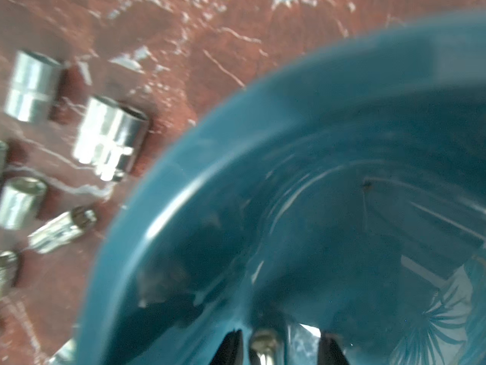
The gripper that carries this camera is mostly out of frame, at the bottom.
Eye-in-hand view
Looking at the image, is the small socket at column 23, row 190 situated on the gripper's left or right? left
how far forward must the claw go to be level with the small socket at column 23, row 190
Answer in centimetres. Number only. 3.4
